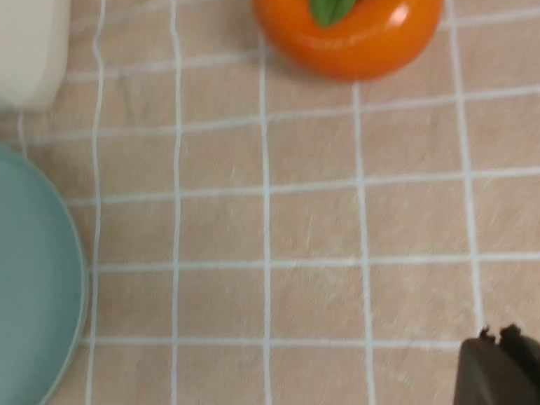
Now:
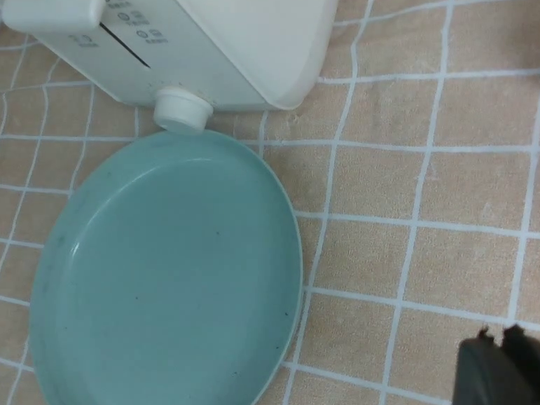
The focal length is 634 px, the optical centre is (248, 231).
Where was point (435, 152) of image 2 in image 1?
[184, 131]
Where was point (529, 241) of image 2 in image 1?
[271, 194]
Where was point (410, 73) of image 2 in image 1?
[151, 63]
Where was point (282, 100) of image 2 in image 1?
[31, 101]
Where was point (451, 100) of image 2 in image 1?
[190, 83]
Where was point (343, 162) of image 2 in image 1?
[106, 150]
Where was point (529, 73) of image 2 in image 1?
[248, 55]
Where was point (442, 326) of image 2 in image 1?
[215, 278]
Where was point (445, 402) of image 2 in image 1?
[227, 341]
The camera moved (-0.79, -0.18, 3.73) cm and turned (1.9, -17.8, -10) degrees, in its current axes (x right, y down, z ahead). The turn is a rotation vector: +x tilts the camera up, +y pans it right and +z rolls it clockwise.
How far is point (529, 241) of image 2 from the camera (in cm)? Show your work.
In image 1: (271, 194)
Lens distortion: small
Corrected for the turn = (271, 194) rotated by (-1.9, 17.8, 10) degrees = (481, 236)
Shift in x = 481 - 529 = -48 px
Pixels from centre = 481 - 248 = 233 px
Depth = (focal length * move right - pixels from centre * move ahead) / shift = (634 * (-0.79) - 233 * 3.73) / (-48) = (-500.86 - 869.09) / (-48) = -1369.95 / (-48) = 28.5 cm
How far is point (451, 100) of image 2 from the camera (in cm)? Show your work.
In image 1: (190, 83)
Lens distortion: small
Corrected for the turn = (190, 83) rotated by (-1.9, 17.8, 10) degrees = (414, 111)
Shift in x = 414 - 451 = -37 px
Pixels from centre = 414 - 248 = 166 px
Depth = (focal length * move right - pixels from centre * move ahead) / shift = (634 * (-0.79) - 166 * 3.73) / (-37) = (-500.86 - 619.18) / (-37) = -1120.04 / (-37) = 30.3 cm
